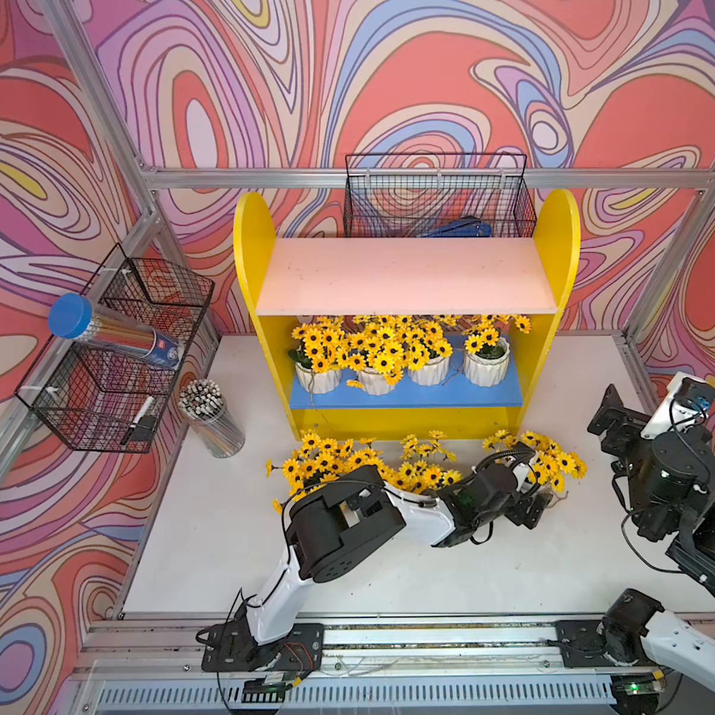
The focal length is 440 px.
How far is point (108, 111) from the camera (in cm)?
79.0
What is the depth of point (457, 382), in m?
0.955
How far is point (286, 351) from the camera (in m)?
0.852
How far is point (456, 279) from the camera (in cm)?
74.3
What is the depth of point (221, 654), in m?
0.731
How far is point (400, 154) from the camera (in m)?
0.904
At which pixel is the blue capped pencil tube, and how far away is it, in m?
(72, 316), 0.634 m
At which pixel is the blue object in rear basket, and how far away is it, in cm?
(469, 227), 90.4 cm
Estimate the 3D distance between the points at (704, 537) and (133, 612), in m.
0.923
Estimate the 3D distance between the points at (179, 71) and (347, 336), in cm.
55.3
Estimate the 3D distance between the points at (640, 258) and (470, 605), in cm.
89.8
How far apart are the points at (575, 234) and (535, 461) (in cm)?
39.8
